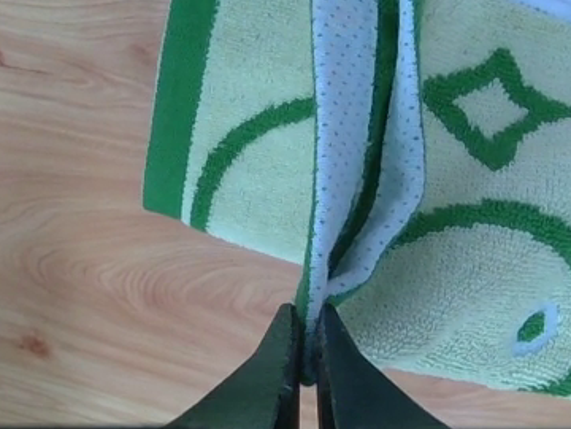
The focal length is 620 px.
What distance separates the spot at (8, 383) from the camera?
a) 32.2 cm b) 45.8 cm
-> a
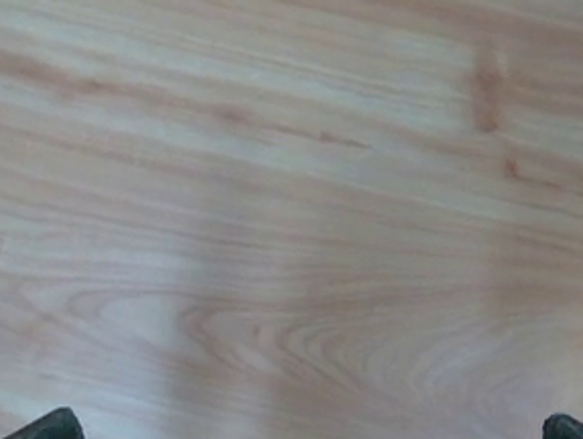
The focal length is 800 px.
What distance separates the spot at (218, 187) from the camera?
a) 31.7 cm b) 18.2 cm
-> a
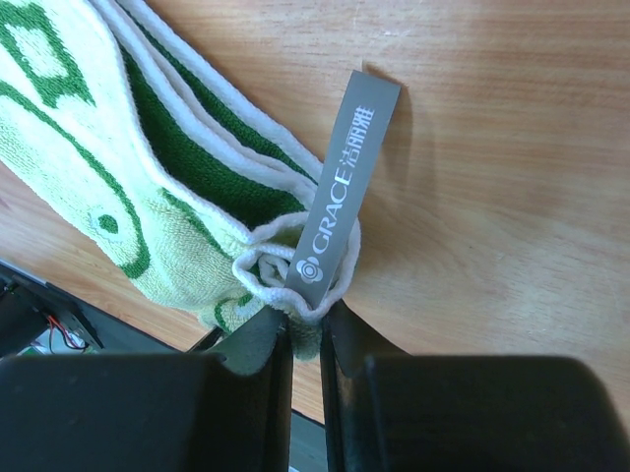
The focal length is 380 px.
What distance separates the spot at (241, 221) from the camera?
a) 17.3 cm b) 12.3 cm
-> b
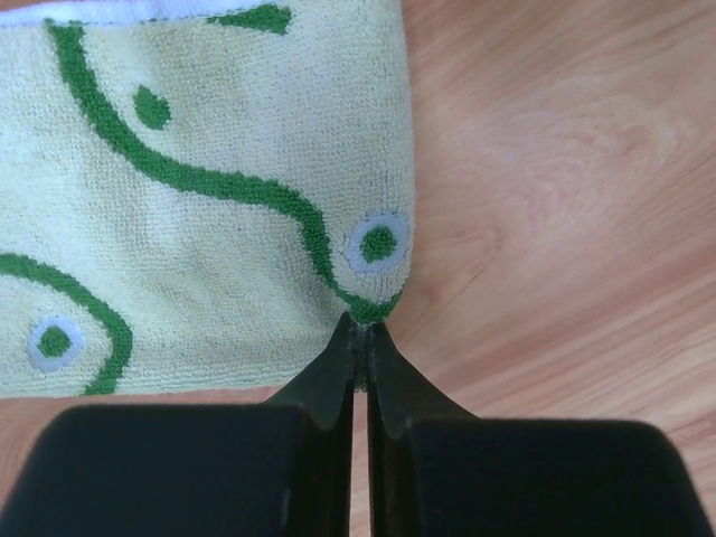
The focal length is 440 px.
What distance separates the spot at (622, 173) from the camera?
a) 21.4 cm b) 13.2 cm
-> b
